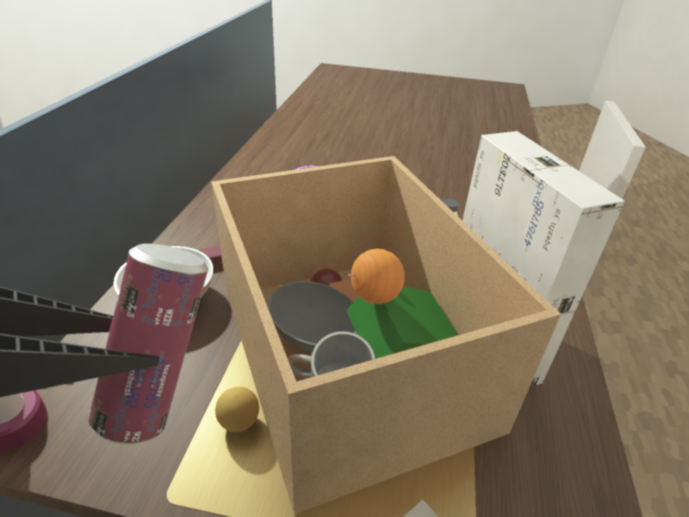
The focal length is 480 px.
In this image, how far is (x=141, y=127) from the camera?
3.932 feet

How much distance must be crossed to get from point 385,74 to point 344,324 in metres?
1.446

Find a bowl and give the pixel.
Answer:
[309,313]

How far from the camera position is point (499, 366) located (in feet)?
1.728

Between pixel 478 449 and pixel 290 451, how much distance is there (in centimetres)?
27.9

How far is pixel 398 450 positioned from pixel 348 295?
283 millimetres

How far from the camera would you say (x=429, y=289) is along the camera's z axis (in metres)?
0.756

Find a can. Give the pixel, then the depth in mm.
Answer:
(148, 330), 316 mm

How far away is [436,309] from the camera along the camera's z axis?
70.0 centimetres

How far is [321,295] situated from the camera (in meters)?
0.760

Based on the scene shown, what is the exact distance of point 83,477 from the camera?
573 mm

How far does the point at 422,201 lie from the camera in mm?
722

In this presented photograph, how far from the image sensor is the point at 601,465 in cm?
61.3

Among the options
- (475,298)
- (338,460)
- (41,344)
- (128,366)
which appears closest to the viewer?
(41,344)

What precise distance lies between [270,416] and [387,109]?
1250mm

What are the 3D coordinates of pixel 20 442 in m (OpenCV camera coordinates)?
(-0.402, 0.228, 0.597)

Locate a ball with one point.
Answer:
(237, 408)

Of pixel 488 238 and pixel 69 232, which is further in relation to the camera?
pixel 69 232

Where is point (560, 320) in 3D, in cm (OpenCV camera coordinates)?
(28.1, 8.1, 62.7)

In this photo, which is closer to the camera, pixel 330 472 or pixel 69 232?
pixel 330 472
